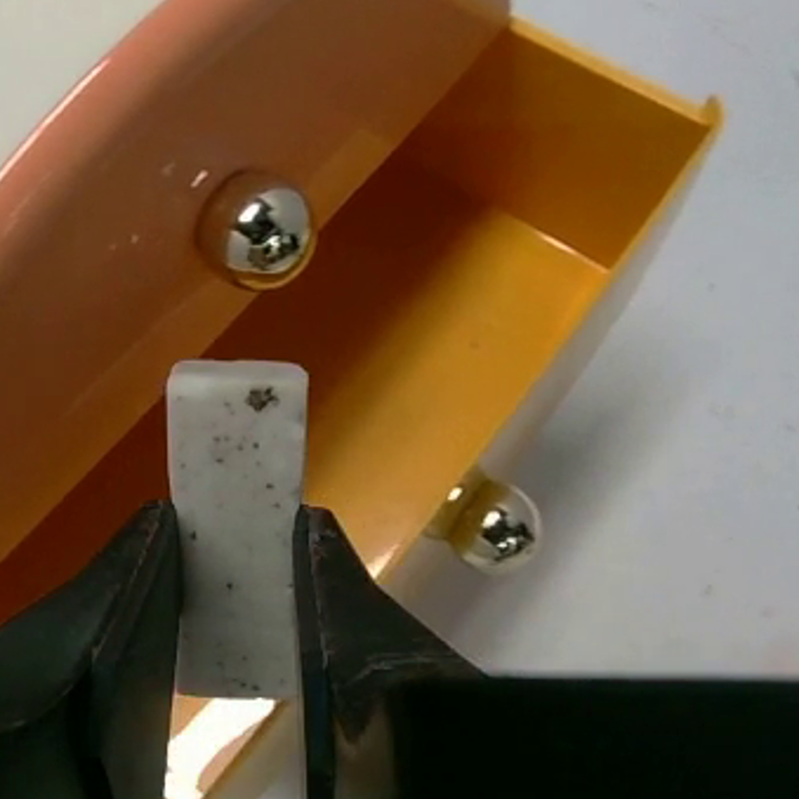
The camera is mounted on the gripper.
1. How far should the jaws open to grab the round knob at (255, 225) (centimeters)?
2.1
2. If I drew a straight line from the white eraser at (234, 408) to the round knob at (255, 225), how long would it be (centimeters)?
4.9
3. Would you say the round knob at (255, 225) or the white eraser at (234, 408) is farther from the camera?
round knob
